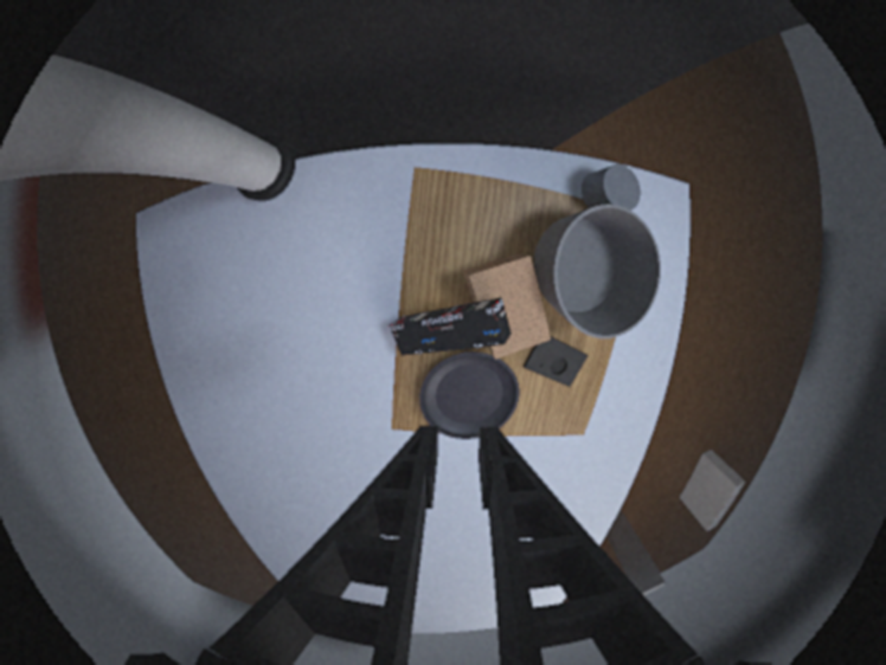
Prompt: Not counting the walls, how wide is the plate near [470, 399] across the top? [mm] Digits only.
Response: 132

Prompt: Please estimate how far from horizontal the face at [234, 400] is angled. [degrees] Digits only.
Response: 0

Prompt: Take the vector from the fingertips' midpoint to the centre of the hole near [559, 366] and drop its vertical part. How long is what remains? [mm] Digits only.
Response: 202

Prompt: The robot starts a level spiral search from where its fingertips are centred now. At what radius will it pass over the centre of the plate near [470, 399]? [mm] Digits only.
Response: 149

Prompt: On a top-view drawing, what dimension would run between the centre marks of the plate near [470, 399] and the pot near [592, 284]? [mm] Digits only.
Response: 238

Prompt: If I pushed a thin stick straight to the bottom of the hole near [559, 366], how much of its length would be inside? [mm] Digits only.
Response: 8

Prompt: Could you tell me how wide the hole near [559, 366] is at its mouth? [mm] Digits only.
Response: 28

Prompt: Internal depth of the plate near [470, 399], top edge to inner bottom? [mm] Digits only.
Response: 11

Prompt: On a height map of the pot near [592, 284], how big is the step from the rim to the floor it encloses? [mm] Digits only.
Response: 82

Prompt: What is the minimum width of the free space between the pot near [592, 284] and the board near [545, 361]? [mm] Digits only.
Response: 37

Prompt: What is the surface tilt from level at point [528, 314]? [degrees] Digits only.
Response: 0

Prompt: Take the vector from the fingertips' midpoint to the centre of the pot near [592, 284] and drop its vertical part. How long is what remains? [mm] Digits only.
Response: 200

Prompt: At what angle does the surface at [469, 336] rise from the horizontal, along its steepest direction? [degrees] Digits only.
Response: 31

